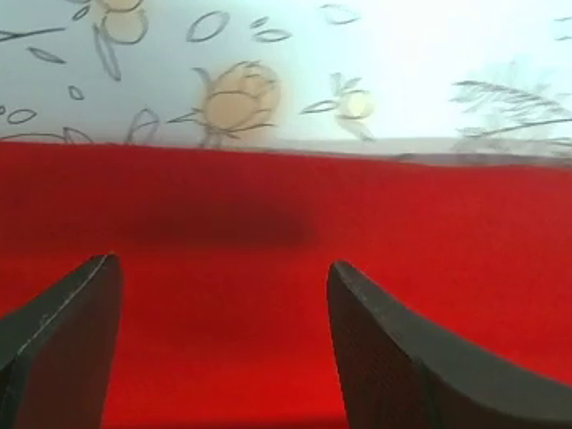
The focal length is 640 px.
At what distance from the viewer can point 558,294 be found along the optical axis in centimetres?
19.5

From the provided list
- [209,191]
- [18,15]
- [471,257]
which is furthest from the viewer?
[471,257]

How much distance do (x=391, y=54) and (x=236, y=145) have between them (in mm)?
44

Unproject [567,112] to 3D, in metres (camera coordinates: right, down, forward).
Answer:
(0.074, -0.027, 0.173)

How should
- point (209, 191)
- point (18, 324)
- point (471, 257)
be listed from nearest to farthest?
point (18, 324) → point (209, 191) → point (471, 257)

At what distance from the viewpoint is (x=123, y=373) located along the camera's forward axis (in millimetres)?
174

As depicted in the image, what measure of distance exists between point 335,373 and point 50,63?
0.12 metres

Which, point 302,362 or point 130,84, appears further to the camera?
point 302,362

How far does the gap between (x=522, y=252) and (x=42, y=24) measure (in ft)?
0.46

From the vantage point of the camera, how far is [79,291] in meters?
0.11

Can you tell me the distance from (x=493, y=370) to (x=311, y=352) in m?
0.10

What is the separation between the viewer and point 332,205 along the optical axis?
0.17 m

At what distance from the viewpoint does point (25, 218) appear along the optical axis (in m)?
0.15

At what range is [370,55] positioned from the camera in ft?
0.51

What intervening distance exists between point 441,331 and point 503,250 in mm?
91

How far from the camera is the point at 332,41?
0.493 ft

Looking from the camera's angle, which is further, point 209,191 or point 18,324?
point 209,191

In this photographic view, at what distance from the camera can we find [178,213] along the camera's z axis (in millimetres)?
159

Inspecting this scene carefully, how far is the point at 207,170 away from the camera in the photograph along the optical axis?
156mm

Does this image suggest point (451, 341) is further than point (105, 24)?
No

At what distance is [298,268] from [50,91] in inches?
3.08

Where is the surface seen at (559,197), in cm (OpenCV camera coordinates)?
(7.5, -0.5, 18.3)

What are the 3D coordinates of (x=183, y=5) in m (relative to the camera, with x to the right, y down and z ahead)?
(-0.023, -0.047, 0.139)
